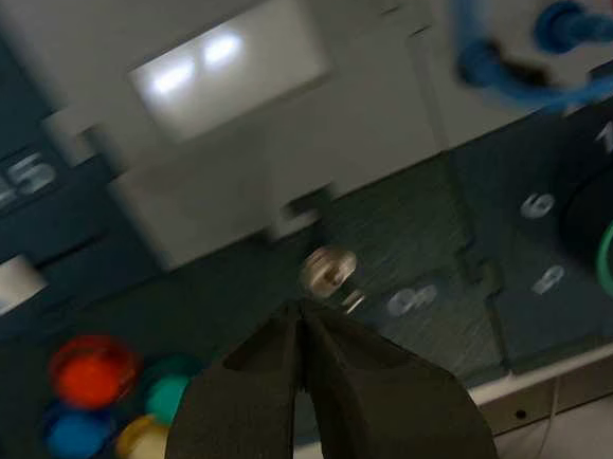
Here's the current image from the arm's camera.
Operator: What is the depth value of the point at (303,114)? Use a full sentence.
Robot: The distance from the camera to the point at (303,114) is 13.8 centimetres.
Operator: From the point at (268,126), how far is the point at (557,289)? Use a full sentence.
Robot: The point at (557,289) lies at a distance from the point at (268,126) of about 12.5 centimetres.
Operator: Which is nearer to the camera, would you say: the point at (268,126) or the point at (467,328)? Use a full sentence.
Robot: Weighing the point at (268,126) against the point at (467,328) for camera distance, the nearer is the point at (268,126).
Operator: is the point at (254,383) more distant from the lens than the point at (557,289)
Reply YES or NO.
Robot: NO
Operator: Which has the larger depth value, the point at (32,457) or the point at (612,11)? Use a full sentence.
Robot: When the point at (32,457) and the point at (612,11) are compared by camera distance, the farther is the point at (32,457).
